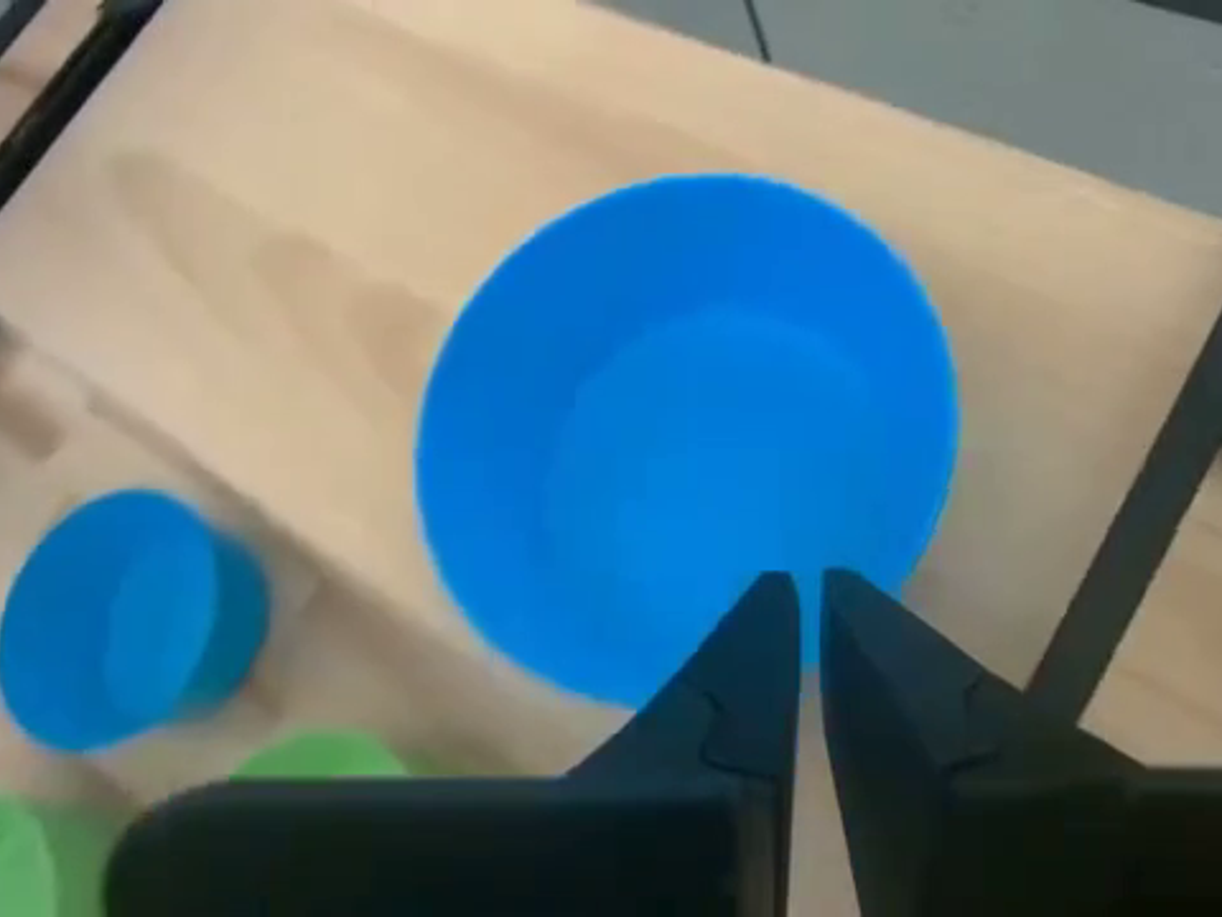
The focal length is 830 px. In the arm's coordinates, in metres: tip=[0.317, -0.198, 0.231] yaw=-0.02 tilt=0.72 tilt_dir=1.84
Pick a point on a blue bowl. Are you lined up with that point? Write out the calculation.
Blue bowl: at (691, 408)
Where the gripper would land if lowered vertically: (872, 662)
Offset right in the image ≈ -0.042 m
Offset up in the image ≈ 0.063 m
Image right, in the arm's axes = (cos(yaw), sin(yaw)) = (cos(-0.02), sin(-0.02)) = (1.000, -0.020)
Image up, in the arm's axes = (-sin(yaw), cos(yaw)) = (0.020, 1.000)
Move = offset right × image right + offset up × image up = -0.042 × (1.000, -0.020) + 0.063 × (0.020, 1.000) = (-0.041, 0.064) m
Goal = tip + move = (0.317, -0.198) + (-0.041, 0.064) = (0.276, -0.134) m
Distance to move = √((-0.041)² + 0.064²) = 0.076 m
Lined up (within 0.02 m)? 0.076 ≥ 0.02, so no
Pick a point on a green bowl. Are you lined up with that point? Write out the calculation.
Green bowl: at (327, 752)
Where the gripper would land if lowered vertically: (872, 662)
Offset right in the image ≈ -0.239 m
Offset up in the image ≈ -0.024 m
Image right, in the arm's axes = (cos(yaw), sin(yaw)) = (cos(-0.02), sin(-0.02)) = (1.000, -0.020)
Image up, in the arm's axes = (-sin(yaw), cos(yaw)) = (0.020, 1.000)
Move = offset right × image right + offset up × image up = -0.239 × (1.000, -0.020) + (-0.024) × (0.020, 1.000) = (-0.239, -0.019) m
Goal = tip + move = (0.317, -0.198) + (-0.239, -0.019) = (0.078, -0.217) m
Distance to move = √((-0.239)² + (-0.019)²) = 0.240 m
Lined up (within 0.02 m)? 0.240 ≥ 0.02, so no
